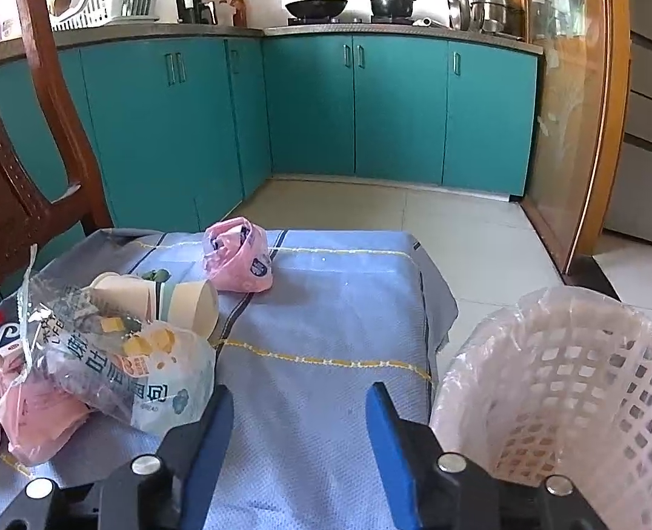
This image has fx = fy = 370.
(1) Given 0.36 m, is the spot at [241, 432] nearer the camera than that? (Y/N)
Solution: Y.
(2) Between the spot at [326, 272] and the spot at [502, 120], which is nearer the lens?
Solution: The spot at [326, 272].
(3) Please tell me the depth of the spot at [383, 100] as seen from the camera. (in metres)
Solution: Approx. 1.60 m.
(4) Which is nearest the camera out of the spot at [528, 233] and the spot at [362, 14]?
Solution: The spot at [528, 233].
(5) What's the depth to the spot at [242, 118] in metres?
Solution: Approx. 1.48 m.
